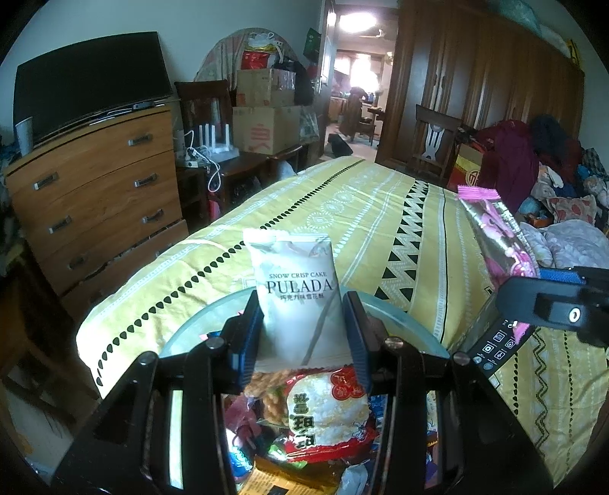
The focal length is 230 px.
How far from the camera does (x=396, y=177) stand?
1.052 m

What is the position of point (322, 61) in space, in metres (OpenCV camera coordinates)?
(0.205, -1.648, 1.654)

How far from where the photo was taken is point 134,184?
0.752 m

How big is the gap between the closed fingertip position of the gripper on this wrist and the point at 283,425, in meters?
0.133

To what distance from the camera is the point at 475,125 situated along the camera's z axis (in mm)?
1307

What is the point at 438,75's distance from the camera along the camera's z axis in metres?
1.273

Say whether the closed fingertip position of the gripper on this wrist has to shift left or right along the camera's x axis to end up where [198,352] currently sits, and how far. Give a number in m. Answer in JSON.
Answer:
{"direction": "left", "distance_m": 0.034}

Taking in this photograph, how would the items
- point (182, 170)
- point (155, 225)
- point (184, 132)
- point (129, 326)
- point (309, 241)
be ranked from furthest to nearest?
point (184, 132) → point (182, 170) → point (155, 225) → point (129, 326) → point (309, 241)

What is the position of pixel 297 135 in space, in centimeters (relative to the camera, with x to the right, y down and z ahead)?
(-2.0, -82.1, 166.5)

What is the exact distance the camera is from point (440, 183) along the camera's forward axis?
1517 millimetres

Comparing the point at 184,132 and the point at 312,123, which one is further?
the point at 312,123

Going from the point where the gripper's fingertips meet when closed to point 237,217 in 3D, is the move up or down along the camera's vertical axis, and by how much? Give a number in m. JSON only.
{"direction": "up", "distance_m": 0.098}

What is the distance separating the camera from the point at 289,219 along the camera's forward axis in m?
0.613

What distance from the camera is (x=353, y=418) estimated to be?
15.5 cm

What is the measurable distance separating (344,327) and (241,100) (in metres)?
1.629

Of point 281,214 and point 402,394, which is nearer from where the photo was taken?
point 402,394

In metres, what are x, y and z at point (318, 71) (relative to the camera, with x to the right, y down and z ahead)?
(0.162, -1.517, 1.661)

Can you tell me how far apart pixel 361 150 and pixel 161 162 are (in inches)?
127.39

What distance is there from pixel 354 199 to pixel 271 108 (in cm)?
90.4

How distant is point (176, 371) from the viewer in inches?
2.39

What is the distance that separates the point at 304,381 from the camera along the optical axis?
0.191 m

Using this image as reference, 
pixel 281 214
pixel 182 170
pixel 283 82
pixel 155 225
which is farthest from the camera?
pixel 283 82

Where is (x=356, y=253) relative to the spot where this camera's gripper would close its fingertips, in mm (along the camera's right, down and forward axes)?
(133, -8, 411)

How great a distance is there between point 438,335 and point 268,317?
431 millimetres

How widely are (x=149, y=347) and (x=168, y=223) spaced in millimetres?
860

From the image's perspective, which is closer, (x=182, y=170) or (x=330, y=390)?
(x=330, y=390)
